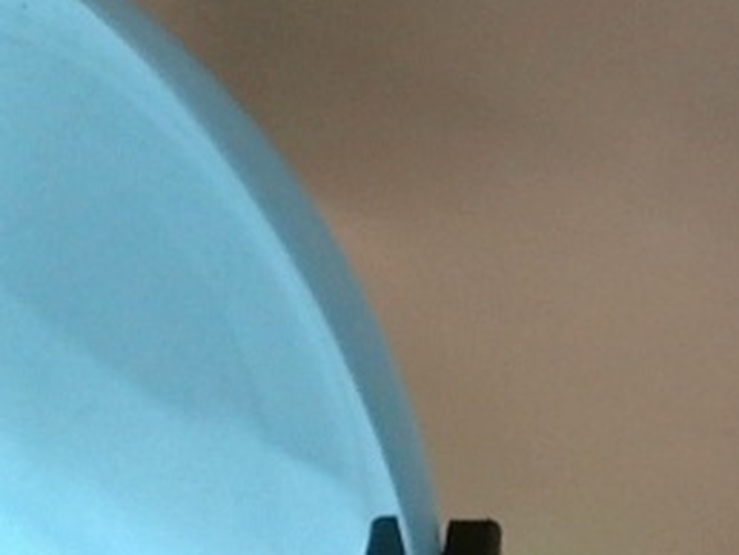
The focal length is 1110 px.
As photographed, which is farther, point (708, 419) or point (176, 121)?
point (708, 419)

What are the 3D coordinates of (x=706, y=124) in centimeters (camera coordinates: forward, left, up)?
(40.9, -12.9, 5.8)

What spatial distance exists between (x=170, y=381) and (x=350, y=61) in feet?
0.951

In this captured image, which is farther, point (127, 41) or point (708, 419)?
point (708, 419)

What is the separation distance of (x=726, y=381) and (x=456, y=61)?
18.3 centimetres

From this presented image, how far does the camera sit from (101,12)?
0.152 m

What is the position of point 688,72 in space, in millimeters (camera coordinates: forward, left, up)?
(400, -119, 76)

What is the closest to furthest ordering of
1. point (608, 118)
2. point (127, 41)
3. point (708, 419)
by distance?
point (127, 41) < point (608, 118) < point (708, 419)

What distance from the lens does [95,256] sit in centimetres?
19.0

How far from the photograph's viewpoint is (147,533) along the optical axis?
0.215 metres

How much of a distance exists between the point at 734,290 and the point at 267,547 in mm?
301

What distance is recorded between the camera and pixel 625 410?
0.511 metres

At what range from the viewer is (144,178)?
175mm

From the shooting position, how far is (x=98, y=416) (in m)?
0.210

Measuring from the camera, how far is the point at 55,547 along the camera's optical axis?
0.229m

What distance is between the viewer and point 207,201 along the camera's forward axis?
0.171m

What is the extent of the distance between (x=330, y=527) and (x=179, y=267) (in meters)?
0.050

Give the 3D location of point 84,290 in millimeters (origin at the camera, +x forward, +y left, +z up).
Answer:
(196, 48, -2)

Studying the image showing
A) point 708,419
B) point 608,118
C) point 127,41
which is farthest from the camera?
point 708,419

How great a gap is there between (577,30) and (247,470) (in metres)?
0.267

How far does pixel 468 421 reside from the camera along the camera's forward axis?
559mm

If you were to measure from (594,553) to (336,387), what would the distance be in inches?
17.27
